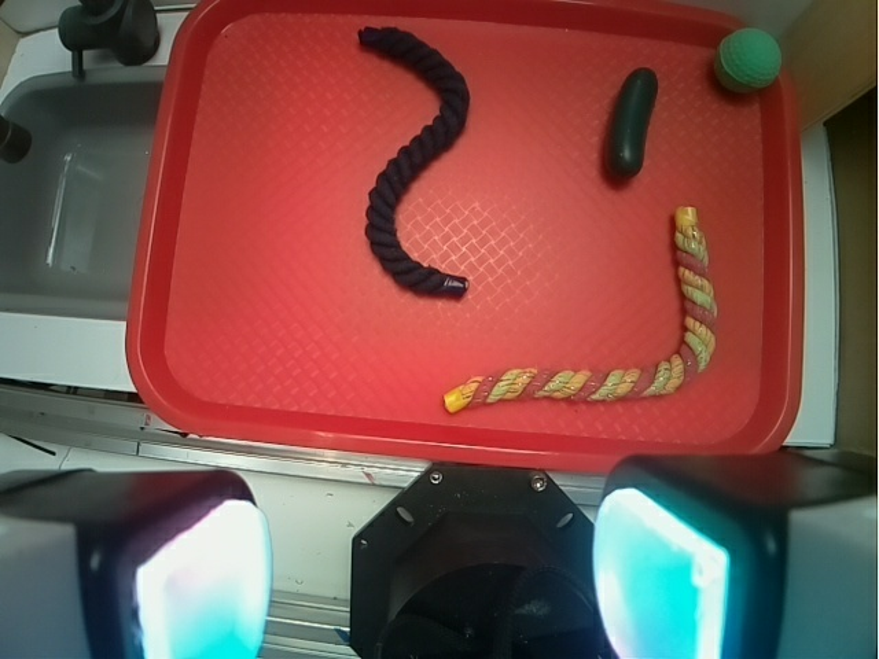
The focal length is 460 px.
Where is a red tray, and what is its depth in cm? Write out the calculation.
Location: (249, 345)
Edge pixels: (140, 236), (801, 236)
Size in pixels = 801 - 140 = 661 px
Physical size ≈ 41.0 cm
Distance from the camera = focal length * physical size / size in pixels = 460 * 41.0 / 661 = 28.5 cm
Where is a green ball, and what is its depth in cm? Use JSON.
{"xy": [749, 58], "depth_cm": 25.7}
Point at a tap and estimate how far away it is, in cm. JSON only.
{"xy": [103, 28], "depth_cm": 27.8}
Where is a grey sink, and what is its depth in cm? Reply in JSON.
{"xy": [69, 206], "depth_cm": 29.9}
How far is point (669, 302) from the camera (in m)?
0.273
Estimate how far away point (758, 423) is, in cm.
26.2
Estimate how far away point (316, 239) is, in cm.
28.3
